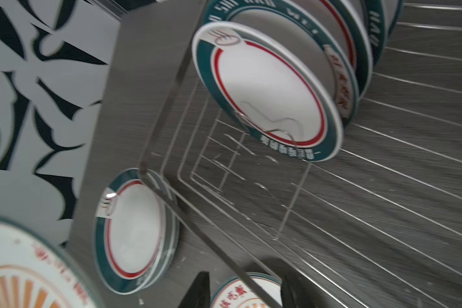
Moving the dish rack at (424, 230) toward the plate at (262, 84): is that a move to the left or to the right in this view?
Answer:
left
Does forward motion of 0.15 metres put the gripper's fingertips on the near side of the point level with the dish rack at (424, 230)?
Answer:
nope
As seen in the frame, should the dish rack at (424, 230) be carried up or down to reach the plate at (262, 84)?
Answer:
up
